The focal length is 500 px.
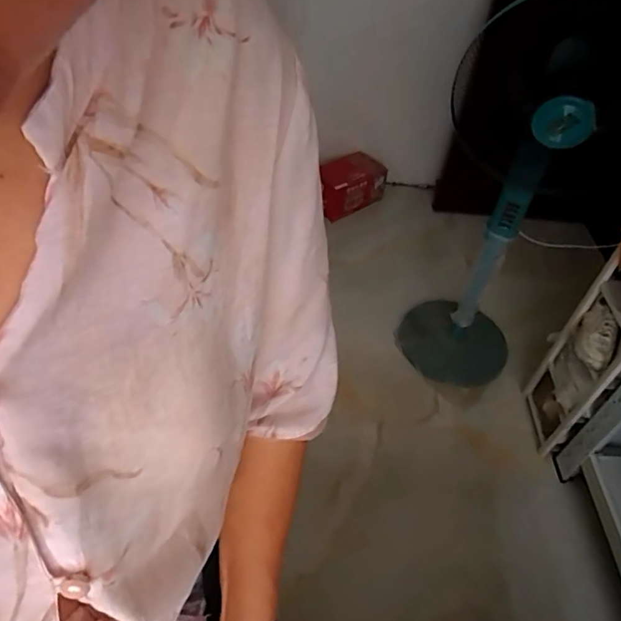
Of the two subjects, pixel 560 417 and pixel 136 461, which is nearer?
pixel 136 461

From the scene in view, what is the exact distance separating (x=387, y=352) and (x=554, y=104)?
977mm

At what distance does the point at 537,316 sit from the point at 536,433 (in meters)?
0.353

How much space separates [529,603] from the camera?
130.6cm

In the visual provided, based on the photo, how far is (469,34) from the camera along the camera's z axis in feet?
5.369

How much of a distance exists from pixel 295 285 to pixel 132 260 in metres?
0.117

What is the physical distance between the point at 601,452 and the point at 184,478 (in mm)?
1313

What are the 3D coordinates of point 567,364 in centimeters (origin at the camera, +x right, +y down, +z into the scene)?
(70.4, 14.9, 131.8)

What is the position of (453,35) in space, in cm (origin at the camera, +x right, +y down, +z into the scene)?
(48.1, -91.7, 165.9)

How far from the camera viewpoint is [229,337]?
0.277 meters

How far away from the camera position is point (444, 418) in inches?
61.15

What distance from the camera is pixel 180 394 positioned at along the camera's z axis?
250 millimetres

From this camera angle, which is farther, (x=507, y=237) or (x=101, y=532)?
(x=507, y=237)

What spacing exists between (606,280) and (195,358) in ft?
4.018

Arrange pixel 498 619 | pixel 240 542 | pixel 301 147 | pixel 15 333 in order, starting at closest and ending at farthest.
pixel 15 333 → pixel 301 147 → pixel 240 542 → pixel 498 619

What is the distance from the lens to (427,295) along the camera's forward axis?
5.762ft

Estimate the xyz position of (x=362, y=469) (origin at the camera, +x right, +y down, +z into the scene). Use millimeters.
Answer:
(150, 452, 1393)

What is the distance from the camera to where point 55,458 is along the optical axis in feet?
0.684

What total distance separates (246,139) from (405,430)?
1519 mm

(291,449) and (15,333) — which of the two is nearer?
(15,333)

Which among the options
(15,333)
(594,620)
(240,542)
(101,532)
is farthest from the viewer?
(594,620)

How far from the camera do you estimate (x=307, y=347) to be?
1.190 ft

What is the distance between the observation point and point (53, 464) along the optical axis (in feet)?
0.682
